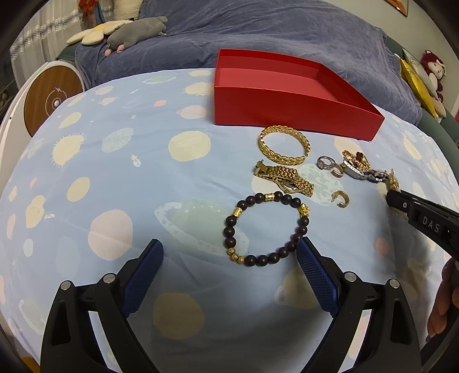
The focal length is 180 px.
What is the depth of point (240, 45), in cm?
60.1
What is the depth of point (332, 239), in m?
0.124
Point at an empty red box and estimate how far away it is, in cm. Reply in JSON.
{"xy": [287, 109], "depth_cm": 17.5}
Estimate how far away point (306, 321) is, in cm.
8.9
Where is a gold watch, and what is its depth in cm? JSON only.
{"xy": [284, 178], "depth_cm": 14.6}
